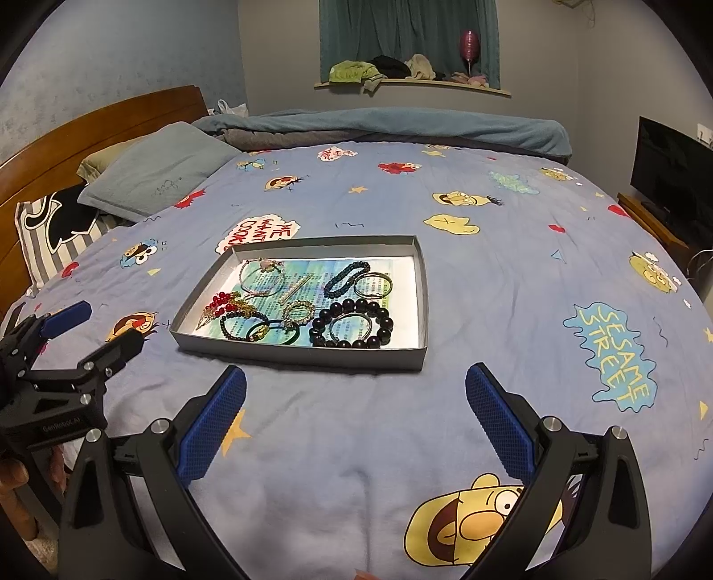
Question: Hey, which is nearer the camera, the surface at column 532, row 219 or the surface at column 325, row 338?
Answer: surface at column 325, row 338

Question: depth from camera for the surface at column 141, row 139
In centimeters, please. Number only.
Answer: 80

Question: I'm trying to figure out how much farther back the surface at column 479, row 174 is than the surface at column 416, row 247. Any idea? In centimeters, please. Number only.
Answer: 32

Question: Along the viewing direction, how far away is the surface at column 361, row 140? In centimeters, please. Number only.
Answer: 106

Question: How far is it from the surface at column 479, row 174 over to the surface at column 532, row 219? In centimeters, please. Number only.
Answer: 29

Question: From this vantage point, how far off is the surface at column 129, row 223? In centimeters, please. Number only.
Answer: 65

